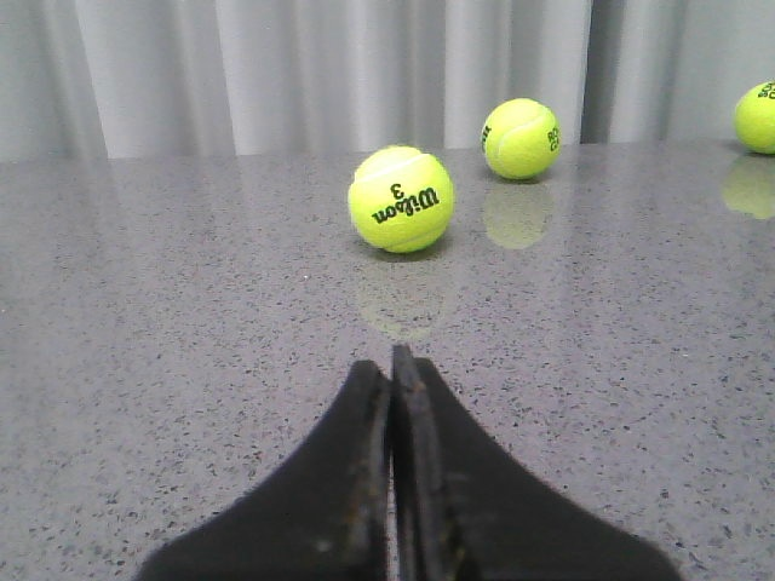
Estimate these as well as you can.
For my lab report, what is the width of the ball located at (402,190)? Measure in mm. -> The real width of the ball located at (402,190) is roughly 65 millimeters.
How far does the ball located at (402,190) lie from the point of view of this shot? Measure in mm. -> Looking through the camera, the ball located at (402,190) is about 352 millimeters away.
